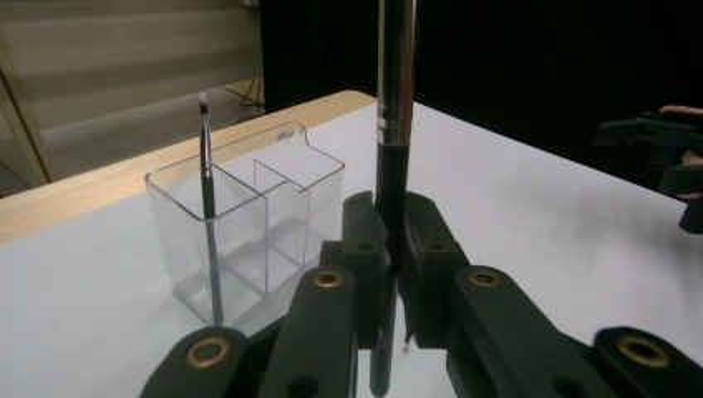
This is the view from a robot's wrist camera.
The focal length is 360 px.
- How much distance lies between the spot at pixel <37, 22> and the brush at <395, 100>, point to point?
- It's about 1.441 m.
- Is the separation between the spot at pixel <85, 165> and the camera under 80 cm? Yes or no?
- No.
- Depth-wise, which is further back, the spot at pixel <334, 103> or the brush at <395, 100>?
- I'd go with the spot at pixel <334, 103>.
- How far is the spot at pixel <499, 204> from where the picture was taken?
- I'd estimate 0.426 m.
